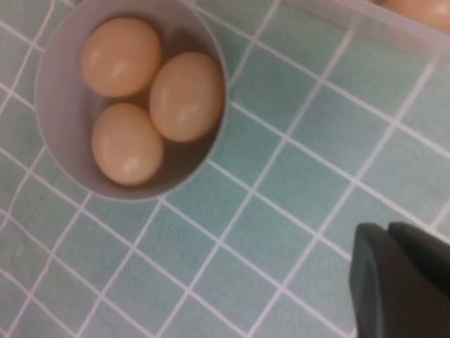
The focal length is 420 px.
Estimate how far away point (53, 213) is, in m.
0.321
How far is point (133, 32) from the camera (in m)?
0.252
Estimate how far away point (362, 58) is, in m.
0.253
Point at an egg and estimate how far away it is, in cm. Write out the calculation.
Location: (122, 52)
Opposite edges: (81, 57), (161, 57)
Apparent span = 161 - 81 = 80 px
True span ~ 4.8 cm
Depth = focal length * true span / apparent span = 420 * 4.8 / 80 = 25.2 cm
